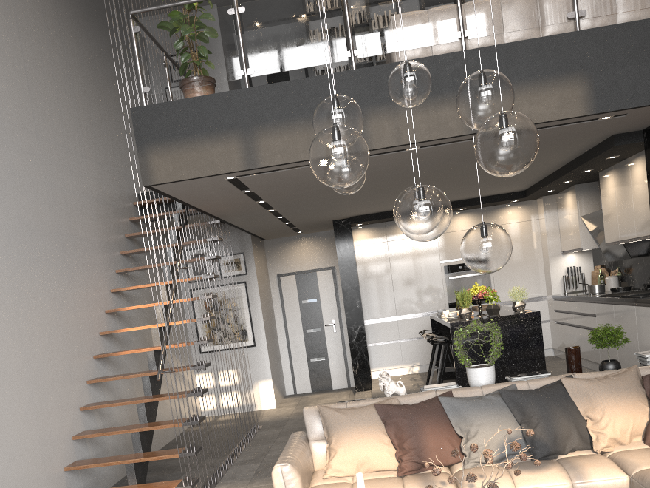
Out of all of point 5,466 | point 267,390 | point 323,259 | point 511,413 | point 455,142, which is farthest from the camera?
point 323,259

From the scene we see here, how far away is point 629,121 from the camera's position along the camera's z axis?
550 cm

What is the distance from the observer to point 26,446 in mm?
4880

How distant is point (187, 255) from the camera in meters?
9.83

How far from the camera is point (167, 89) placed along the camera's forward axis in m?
5.33

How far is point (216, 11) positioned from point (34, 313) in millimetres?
2850

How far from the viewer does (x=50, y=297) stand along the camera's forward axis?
5774mm

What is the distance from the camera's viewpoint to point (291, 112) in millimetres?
5168

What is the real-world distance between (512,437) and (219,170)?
2.94 metres

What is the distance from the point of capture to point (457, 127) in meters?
5.07

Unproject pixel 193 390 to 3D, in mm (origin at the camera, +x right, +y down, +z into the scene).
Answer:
(-1181, 1306, 5674)

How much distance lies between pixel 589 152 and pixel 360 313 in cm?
396

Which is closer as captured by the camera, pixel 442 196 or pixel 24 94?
pixel 442 196

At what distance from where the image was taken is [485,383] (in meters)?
4.79

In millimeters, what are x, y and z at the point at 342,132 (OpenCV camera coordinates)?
(64, -406, 2528)

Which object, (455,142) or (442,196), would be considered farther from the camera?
(455,142)

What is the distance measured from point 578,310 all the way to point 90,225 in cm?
589

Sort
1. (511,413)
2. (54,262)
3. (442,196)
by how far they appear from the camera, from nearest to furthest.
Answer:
(442,196), (511,413), (54,262)

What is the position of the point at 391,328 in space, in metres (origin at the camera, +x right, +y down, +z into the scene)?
(1.00, 1.27, 9.69)

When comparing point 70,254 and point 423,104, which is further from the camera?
point 70,254

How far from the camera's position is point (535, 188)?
342 inches

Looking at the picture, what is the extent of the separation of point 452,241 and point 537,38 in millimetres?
4870

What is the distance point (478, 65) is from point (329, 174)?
9.76 feet
